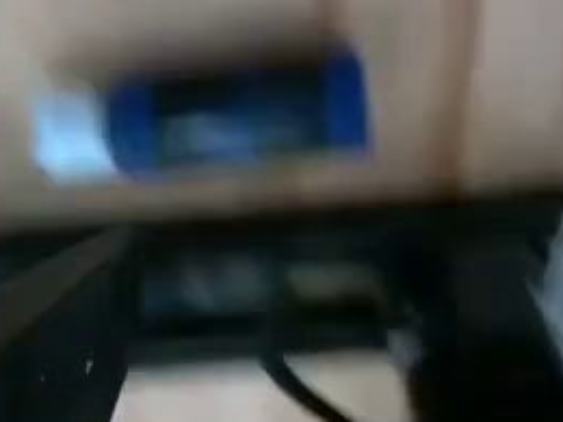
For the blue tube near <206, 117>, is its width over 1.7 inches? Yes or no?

No.

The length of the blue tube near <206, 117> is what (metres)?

0.075 metres.

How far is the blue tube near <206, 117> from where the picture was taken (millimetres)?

202 millimetres.

